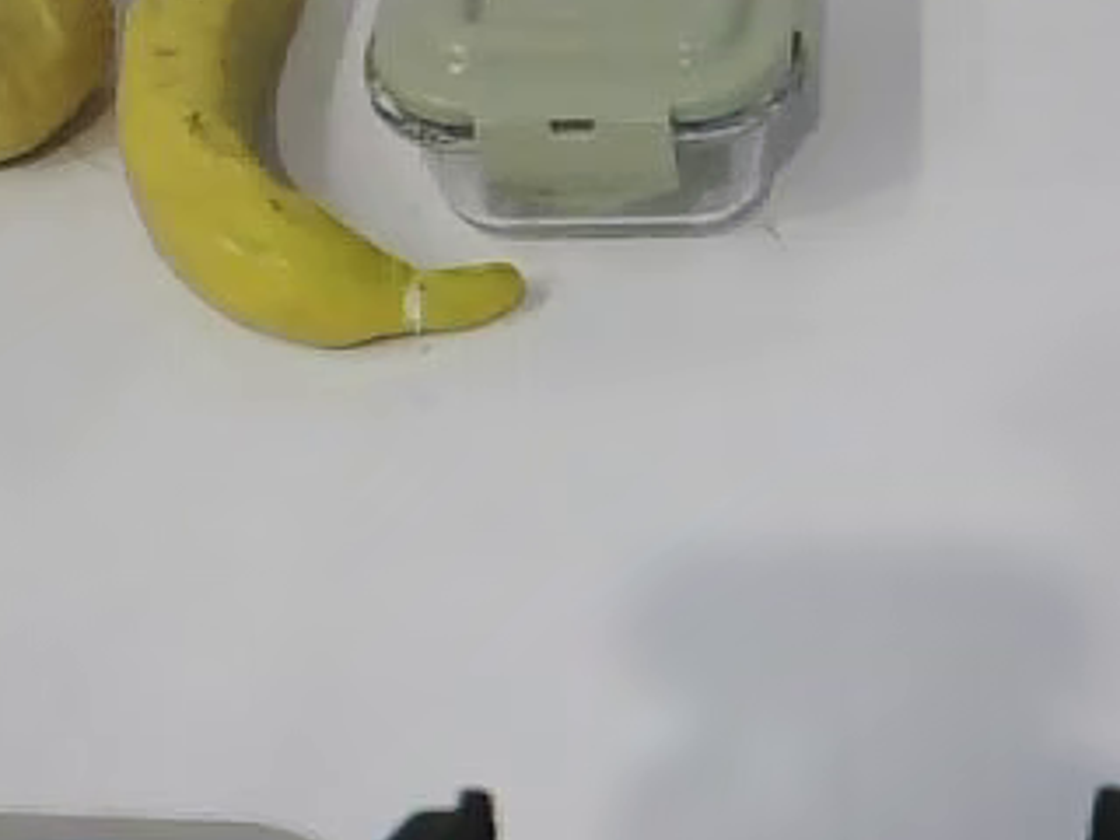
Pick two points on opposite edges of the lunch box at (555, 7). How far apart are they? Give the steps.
True span ≈ 10.7 cm
Endpoints: (376, 7), (820, 7)
Apparent span = 820 − 376 = 444 px
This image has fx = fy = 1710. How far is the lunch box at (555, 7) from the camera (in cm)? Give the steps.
Depth = focal length × true span / apparent span = 1710 × 10.7 / 444 = 41.2 cm
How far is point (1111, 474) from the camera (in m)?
0.40
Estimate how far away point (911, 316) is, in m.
0.43
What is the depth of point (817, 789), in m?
0.35
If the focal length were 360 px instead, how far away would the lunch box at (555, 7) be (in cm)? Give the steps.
Depth = focal length × true span / apparent span = 360 × 10.7 / 444 = 8.7 cm
